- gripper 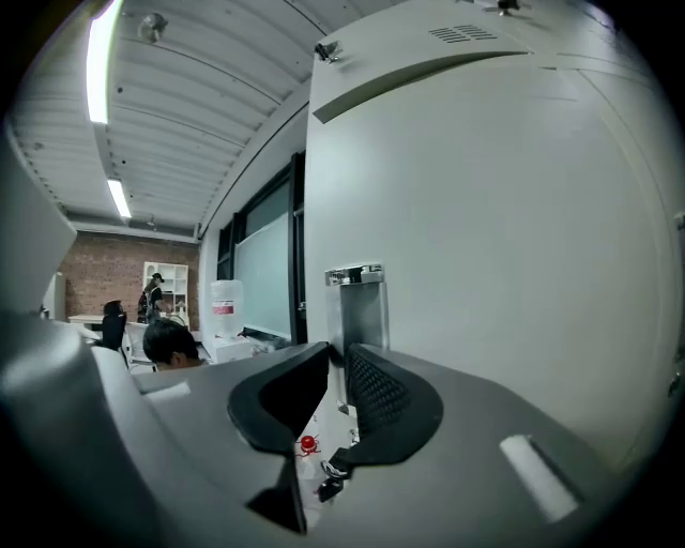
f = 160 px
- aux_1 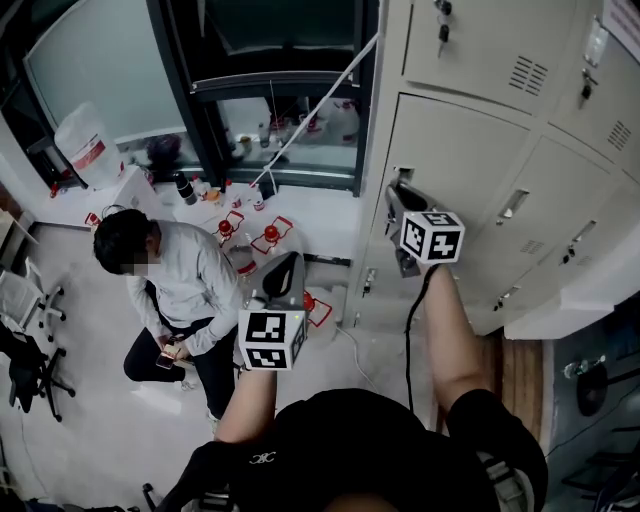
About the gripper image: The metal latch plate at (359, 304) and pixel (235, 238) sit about 115 inches from each other.
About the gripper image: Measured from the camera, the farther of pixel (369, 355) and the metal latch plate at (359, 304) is the metal latch plate at (359, 304).
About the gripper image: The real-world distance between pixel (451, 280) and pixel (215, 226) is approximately 153 inches.
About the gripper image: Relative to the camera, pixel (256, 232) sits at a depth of 77 inches.
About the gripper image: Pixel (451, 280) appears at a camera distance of 3 inches.
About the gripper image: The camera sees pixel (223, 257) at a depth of 105 inches.
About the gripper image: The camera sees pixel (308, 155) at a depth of 6 inches.
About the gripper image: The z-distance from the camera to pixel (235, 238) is 93 inches.
